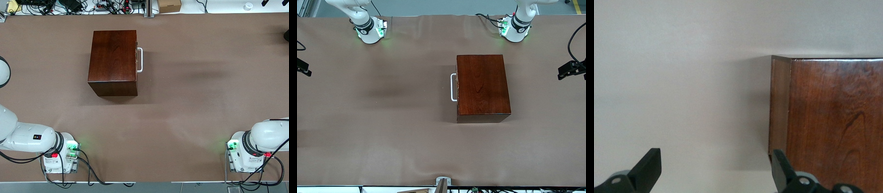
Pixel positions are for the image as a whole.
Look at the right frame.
distance camera the box at pixel (834, 114) 40.9 cm
Camera view: the box at pixel (834, 114) left or right of the gripper? right
